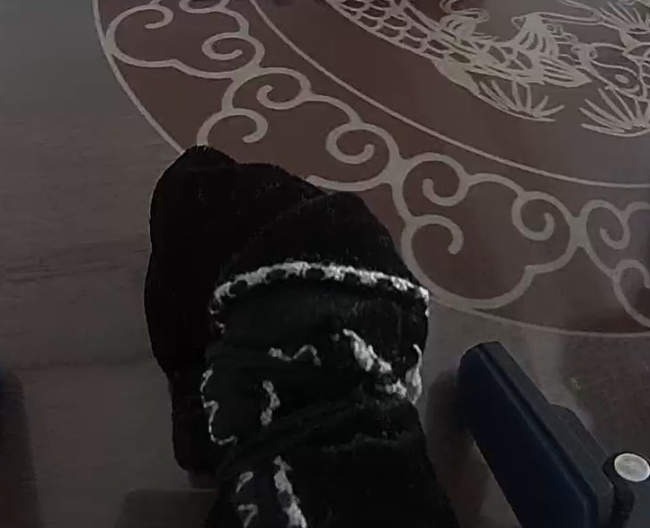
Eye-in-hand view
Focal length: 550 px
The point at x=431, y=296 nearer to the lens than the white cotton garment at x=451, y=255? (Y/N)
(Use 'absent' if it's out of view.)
absent
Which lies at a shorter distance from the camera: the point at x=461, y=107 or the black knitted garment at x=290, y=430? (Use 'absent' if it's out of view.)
The black knitted garment at x=290, y=430
